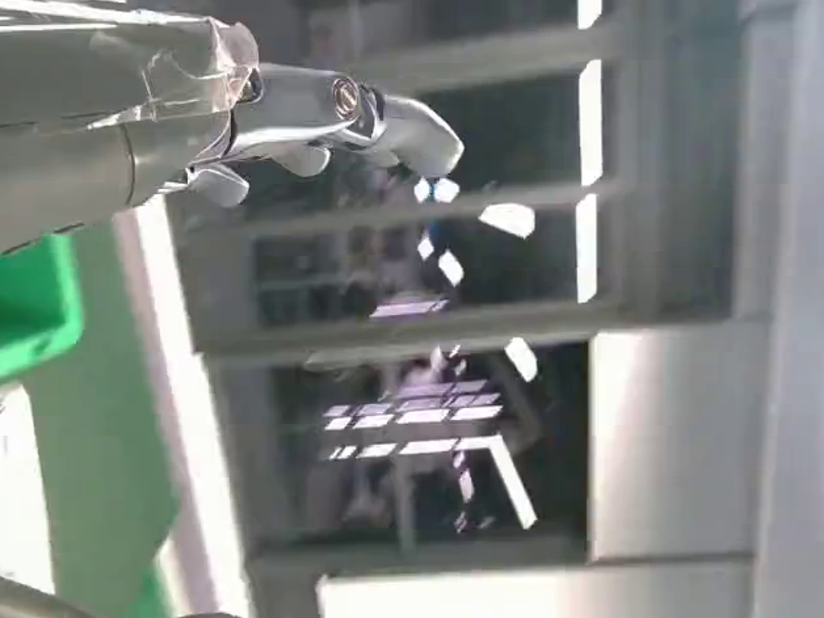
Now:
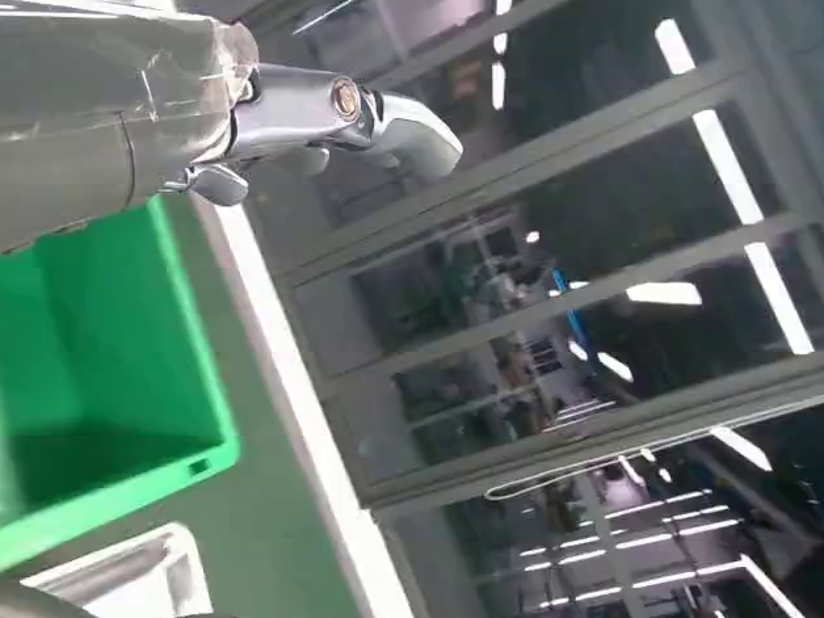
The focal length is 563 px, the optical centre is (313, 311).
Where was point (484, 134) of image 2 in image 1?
[396, 21]
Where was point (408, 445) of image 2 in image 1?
[251, 304]
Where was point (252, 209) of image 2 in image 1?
hidden
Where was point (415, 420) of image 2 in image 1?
[264, 282]
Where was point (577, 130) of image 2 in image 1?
[481, 46]
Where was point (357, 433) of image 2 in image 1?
[205, 285]
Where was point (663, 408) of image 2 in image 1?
[468, 319]
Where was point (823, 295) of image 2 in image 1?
[615, 254]
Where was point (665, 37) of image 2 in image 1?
out of view
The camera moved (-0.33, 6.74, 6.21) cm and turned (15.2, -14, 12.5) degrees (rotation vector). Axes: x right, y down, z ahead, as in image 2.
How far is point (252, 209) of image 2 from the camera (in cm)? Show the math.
In image 1: hidden, so can't triangulate
Depth by eye ≈ 265.7 cm
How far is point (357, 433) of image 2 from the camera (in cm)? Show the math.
In image 1: (205, 285)
Lens distortion: small
Without the rotation = (205, 285) rotated by (-15.2, 14, -12.5) degrees = (356, 444)
Parallax in y = 444 - 433 = 11 px
Pixels from centre = 444 - 311 = 133 px
Depth = (focal length * move down - pixels from centre * move ahead) / parallax = (563 * 6.74 - 133 * 6.21) / 11 = (3794.62 - 825.93) / 11 = 2968.69 / 11 = 269.9 cm
